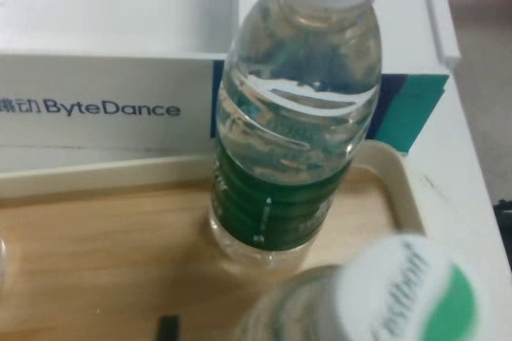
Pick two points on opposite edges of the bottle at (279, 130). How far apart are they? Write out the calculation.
Actual size ≈ 5.7 cm
Edges: (217, 126), (364, 136)
Size in pixels = sqrt((364 - 217)^2 + (136 - 126)^2) = 147 px
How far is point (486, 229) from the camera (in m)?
0.333
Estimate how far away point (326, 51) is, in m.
0.187
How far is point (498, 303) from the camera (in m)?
0.314
